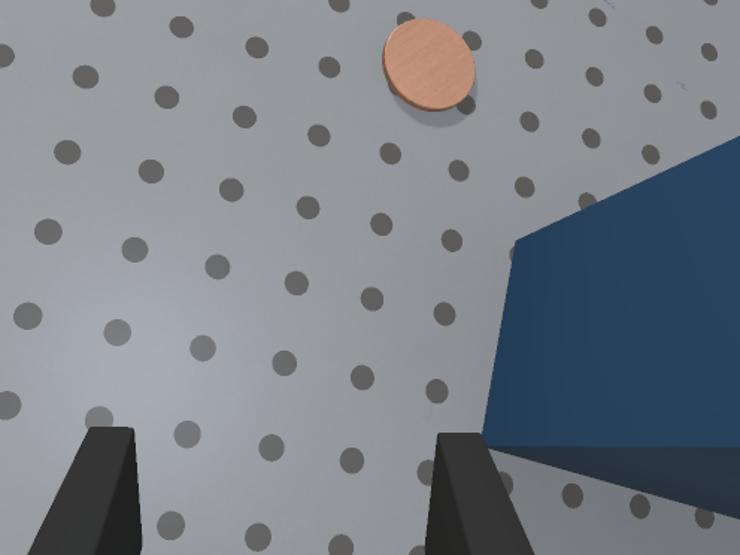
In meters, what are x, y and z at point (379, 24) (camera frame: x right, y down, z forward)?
(0.002, -0.055, 0.173)

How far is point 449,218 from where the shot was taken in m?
0.169

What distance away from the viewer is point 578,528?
0.165 metres

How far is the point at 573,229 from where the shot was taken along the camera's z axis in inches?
5.97

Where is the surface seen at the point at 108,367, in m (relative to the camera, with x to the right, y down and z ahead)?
(-0.047, 0.016, 0.139)

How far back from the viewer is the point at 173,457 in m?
0.140

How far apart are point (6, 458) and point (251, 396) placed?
44mm

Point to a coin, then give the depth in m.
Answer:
(428, 64), 0.173 m

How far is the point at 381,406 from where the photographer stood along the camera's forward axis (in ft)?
0.511

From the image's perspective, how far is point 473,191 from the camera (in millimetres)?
173

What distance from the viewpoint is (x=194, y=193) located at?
0.151m

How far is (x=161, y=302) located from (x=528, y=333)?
70mm

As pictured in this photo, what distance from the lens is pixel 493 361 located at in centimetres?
16.6
